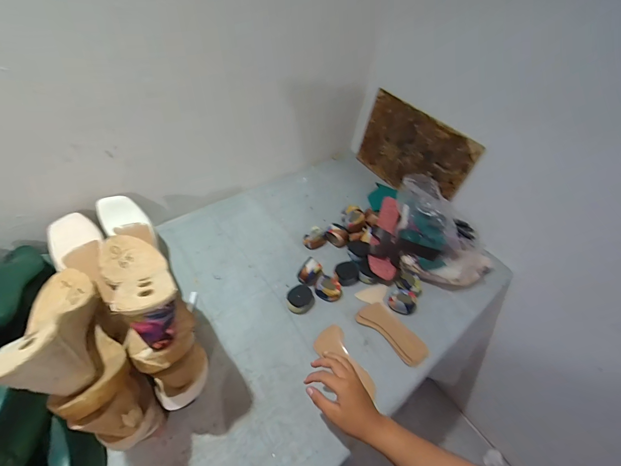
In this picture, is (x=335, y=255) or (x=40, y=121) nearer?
(x=40, y=121)

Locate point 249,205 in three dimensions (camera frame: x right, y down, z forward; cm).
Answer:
(-18.3, -8.2, 88.1)

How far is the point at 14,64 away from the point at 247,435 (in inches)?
28.30

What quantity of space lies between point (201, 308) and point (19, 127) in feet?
1.494

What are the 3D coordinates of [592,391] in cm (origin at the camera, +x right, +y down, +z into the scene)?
(69.7, 39.4, 72.7)

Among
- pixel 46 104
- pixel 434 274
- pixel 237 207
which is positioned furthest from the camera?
pixel 237 207

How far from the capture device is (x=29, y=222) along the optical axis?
59.0 cm

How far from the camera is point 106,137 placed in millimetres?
599

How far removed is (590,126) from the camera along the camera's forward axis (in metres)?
0.309

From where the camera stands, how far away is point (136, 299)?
0.318m

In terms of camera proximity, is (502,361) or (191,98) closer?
(191,98)

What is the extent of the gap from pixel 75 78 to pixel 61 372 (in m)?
0.510

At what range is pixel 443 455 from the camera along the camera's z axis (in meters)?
0.391

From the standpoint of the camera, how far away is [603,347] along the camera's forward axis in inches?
25.01

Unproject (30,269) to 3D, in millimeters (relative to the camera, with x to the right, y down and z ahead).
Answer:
(-528, 69, 553)

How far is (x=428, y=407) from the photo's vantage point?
4.148 ft

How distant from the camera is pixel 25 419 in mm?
389

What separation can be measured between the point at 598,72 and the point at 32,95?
2.549 ft

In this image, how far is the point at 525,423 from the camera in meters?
0.932

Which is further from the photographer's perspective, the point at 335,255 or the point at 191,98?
the point at 335,255

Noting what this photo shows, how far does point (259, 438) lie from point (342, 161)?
0.841 m

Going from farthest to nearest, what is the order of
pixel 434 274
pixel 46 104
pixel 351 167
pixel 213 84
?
pixel 351 167 > pixel 434 274 > pixel 213 84 > pixel 46 104

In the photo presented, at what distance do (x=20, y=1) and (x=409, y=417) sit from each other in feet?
5.469
